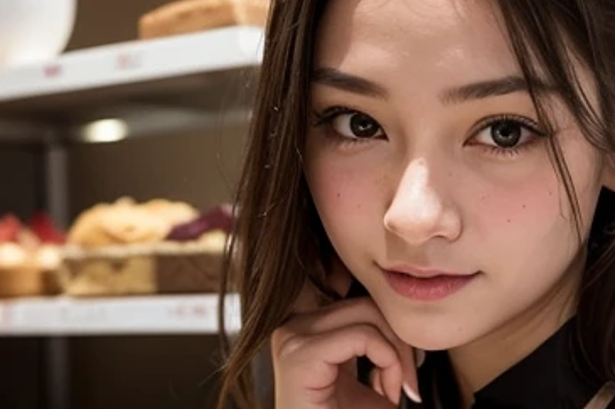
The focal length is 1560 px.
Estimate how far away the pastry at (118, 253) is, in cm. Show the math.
Edges: (77, 217), (194, 217)
Actual size ≈ 21.9 cm
Apparent size = 194 − 77 = 117 px
Distance = focal length × actual size / apparent size = 1560 × 21.9 / 117 = 292.0 cm
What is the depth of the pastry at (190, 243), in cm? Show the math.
Edges: (216, 205), (216, 292)
Actual size ≈ 15.4 cm
Apparent size = 292 − 205 = 87 px
Distance = focal length × actual size / apparent size = 1560 × 15.4 / 87 = 276.1 cm
